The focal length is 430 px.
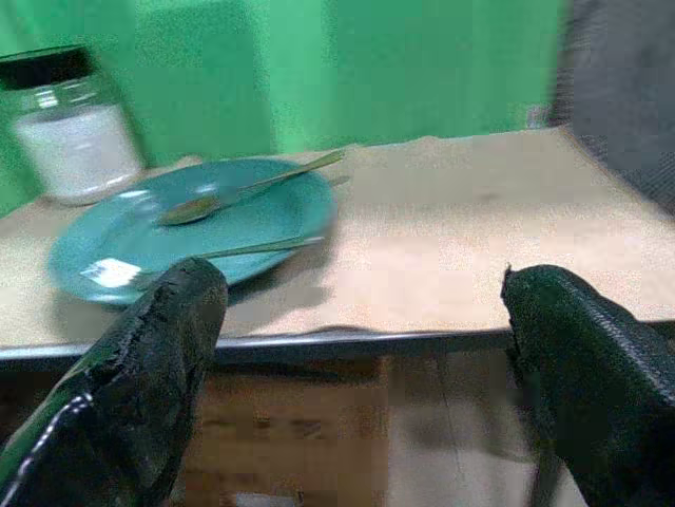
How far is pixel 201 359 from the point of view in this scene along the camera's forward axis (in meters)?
0.08

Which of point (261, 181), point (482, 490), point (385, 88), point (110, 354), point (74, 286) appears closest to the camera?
point (110, 354)

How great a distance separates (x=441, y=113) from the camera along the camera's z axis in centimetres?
49.0

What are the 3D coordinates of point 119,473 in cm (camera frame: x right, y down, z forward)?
(-3.1, 3.2, 6.1)

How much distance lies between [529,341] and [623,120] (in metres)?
0.58

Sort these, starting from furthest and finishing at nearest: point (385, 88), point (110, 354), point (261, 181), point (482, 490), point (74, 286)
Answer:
1. point (482, 490)
2. point (385, 88)
3. point (261, 181)
4. point (74, 286)
5. point (110, 354)

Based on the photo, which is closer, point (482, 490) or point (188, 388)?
point (188, 388)

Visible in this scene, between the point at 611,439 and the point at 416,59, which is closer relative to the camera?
the point at 611,439

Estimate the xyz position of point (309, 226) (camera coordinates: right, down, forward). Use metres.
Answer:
(-0.021, -0.016, 0.312)

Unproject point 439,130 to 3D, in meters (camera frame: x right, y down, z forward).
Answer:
(0.117, -0.139, 0.499)

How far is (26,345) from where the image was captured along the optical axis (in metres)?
0.27

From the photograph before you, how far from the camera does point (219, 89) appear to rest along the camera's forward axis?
0.48 metres

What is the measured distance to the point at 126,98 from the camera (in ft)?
1.59

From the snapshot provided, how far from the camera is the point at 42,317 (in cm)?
29.0

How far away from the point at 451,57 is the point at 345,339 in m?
0.35

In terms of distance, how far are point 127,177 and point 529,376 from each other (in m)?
0.50

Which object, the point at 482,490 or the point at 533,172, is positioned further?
the point at 482,490

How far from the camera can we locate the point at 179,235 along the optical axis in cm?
35.8

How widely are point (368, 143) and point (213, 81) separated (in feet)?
0.62

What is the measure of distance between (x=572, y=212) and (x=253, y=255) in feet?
0.84

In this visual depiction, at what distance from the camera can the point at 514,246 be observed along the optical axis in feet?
1.03

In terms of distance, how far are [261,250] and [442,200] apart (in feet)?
0.56

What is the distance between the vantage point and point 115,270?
1.041 feet
